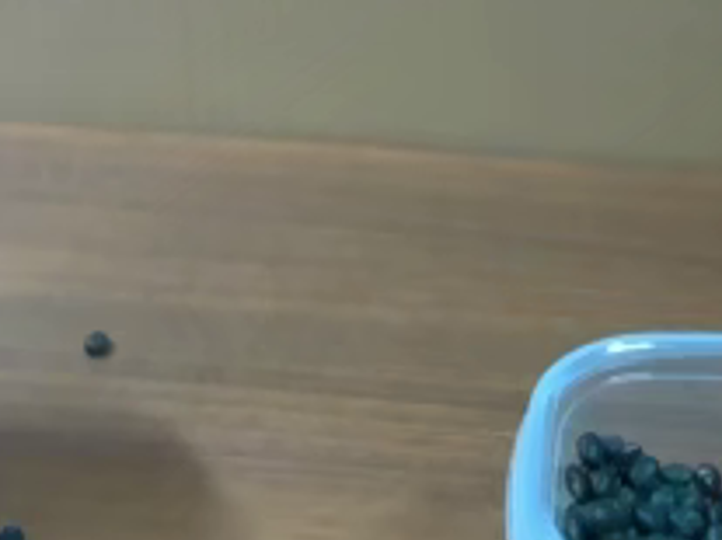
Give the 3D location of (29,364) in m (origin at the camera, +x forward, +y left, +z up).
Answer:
(0.468, 0.122, -0.035)

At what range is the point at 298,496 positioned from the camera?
392 mm

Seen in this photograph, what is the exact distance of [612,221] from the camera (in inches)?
22.00

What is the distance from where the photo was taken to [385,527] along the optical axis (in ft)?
1.240

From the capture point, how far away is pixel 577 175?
0.605 m

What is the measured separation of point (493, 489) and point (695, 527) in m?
0.094

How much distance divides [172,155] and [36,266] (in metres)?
0.126

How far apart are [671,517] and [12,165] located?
42.8 centimetres

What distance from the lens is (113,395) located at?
1.465 ft

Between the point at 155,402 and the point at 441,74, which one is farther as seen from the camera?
the point at 441,74

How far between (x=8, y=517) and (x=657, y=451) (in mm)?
207

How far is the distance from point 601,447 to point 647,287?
0.187 metres

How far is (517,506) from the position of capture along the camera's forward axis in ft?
0.915

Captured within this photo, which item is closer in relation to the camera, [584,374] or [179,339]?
[584,374]

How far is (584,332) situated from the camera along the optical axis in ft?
1.544

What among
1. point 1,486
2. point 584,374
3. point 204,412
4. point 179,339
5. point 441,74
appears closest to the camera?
point 584,374

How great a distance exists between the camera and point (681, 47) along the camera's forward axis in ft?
1.918

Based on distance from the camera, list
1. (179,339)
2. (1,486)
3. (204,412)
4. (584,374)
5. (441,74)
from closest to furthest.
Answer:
(584,374), (1,486), (204,412), (179,339), (441,74)

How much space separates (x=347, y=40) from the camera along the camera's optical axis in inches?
24.54

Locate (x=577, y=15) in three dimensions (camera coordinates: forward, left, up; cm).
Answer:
(58.9, -11.6, 13.6)

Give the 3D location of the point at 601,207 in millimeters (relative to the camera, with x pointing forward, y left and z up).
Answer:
(571, -125, 32)

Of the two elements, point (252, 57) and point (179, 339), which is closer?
point (179, 339)

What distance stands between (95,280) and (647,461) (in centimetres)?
28.0
